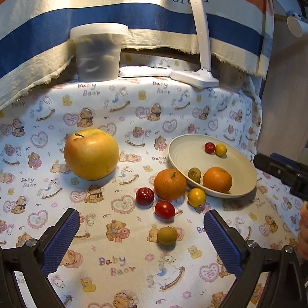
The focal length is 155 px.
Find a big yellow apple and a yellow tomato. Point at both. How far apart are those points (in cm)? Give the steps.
Big yellow apple: at (91, 157), depth ≈ 20.9 cm
Yellow tomato: at (197, 197), depth ≈ 20.9 cm
Difference in the image plane ≈ 16.1 cm
Depth difference = 20.9 - 20.9 = 0.0 cm
Straight-line distance = √(difference in the image plane² + depth difference²) = √(16.1² + 0.0²) = 16.1 cm
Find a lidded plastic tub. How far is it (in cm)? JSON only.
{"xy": [99, 52], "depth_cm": 19.7}
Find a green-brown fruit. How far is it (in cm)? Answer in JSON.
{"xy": [167, 235], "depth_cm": 16.4}
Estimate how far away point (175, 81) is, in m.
0.284
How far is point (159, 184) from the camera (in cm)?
21.5
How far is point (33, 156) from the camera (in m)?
0.246
